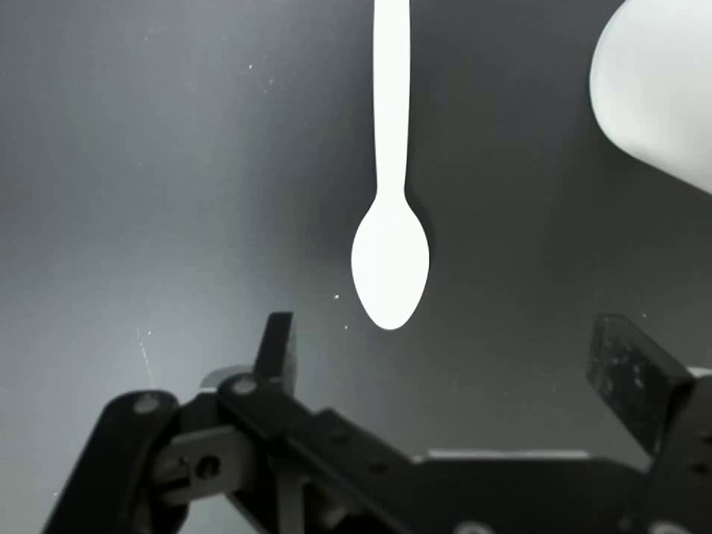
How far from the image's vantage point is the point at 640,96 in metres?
0.174

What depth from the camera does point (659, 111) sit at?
163 millimetres

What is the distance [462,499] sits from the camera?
77 mm

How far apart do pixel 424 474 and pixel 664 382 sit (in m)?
0.076

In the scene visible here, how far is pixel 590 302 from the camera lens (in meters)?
0.247

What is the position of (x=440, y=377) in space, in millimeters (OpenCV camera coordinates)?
(40, 52, 258)

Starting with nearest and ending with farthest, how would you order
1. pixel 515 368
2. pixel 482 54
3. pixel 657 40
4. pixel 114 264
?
pixel 657 40
pixel 482 54
pixel 114 264
pixel 515 368

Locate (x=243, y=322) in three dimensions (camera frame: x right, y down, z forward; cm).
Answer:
(-5.1, 2.5, 24.6)

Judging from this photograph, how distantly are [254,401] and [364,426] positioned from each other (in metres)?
0.166

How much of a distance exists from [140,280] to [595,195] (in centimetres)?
19.7

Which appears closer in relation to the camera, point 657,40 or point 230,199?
point 657,40

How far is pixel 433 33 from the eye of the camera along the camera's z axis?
0.680ft

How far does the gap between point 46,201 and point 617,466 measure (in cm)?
22.5

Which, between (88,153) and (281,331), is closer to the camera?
(281,331)

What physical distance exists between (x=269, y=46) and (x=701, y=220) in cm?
19.1

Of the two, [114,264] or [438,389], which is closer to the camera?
[114,264]

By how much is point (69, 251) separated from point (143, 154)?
5.5 centimetres

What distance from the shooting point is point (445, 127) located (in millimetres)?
219

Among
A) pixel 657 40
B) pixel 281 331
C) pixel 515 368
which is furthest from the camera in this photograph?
pixel 515 368

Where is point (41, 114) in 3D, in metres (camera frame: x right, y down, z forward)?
(-0.124, -0.060, 0.214)

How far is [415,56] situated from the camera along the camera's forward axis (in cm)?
21.0

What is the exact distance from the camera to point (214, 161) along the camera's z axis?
0.727 feet

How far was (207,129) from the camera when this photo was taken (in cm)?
21.7
